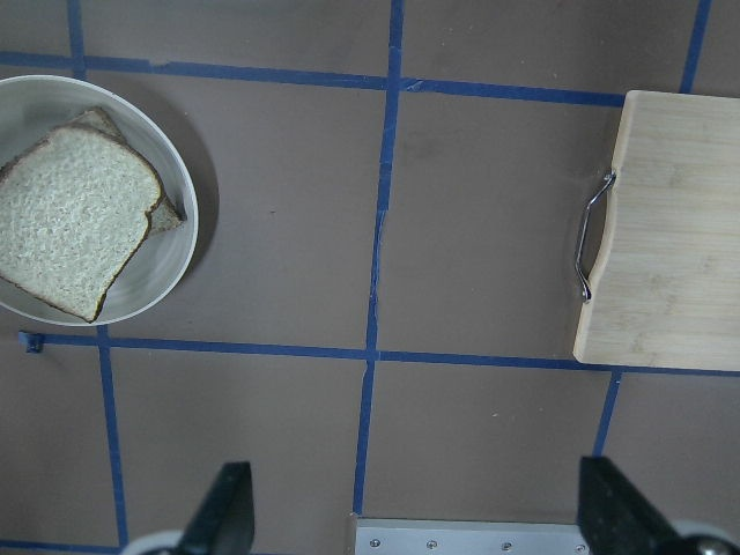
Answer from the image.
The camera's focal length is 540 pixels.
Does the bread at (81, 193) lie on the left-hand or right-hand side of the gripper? Left.
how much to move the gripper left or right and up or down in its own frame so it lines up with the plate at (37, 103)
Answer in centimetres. 27.4 centimetres left / 16.4 centimetres up.
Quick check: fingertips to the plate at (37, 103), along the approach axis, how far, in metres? 0.276 metres.
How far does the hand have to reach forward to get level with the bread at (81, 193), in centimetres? 25.7 centimetres.
